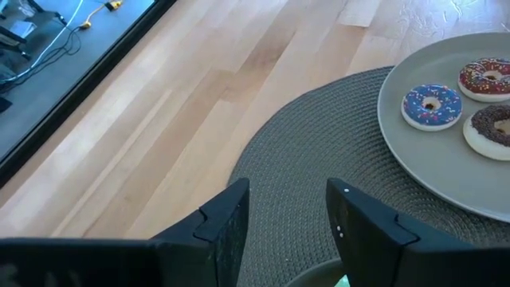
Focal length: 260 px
If the camera had to dodge the donut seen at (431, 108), which way should it dodge, right or left? left
Seen from the wrist camera, if the arm fetches the donut and brings it back to the gripper's starting point, is the trip back a move to the left? yes
